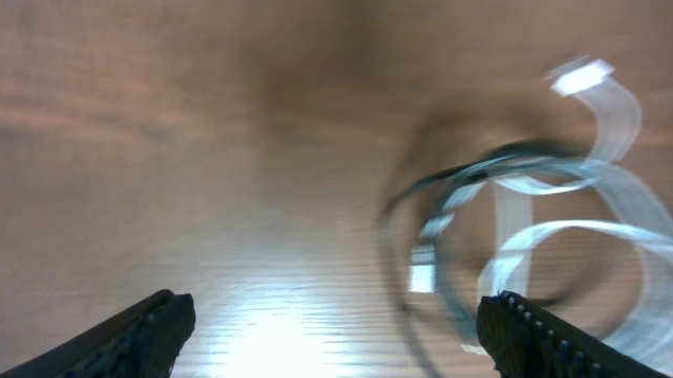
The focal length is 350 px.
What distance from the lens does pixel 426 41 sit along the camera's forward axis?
233mm

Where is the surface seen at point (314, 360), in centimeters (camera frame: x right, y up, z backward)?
(-1.5, -11.4, -22.7)

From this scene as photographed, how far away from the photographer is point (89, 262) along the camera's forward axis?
0.682 ft

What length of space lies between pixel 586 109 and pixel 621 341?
17.8cm

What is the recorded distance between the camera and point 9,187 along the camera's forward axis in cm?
20.1

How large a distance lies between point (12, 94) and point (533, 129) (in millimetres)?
334

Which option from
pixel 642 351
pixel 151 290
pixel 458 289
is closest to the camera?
pixel 151 290

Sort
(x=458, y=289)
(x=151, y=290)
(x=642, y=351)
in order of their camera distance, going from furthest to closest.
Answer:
(x=642, y=351), (x=458, y=289), (x=151, y=290)

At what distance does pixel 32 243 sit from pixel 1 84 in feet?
0.309

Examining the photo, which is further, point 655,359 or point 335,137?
point 655,359

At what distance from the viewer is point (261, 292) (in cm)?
22.2

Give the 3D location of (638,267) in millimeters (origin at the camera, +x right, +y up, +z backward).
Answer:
(230, -60, -259)

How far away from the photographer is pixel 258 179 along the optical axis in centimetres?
22.0

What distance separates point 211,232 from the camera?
21.7 centimetres

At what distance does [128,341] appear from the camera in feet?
0.248

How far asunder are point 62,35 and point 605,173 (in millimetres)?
376

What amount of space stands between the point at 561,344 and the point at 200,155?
20.3 cm

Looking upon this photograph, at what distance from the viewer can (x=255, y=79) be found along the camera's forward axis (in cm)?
21.8

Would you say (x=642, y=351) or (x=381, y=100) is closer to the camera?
(x=381, y=100)

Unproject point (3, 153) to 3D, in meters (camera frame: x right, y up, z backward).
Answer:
(-0.195, 0.021, -0.200)

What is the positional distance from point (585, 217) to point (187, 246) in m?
0.281

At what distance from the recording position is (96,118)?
20.7 cm
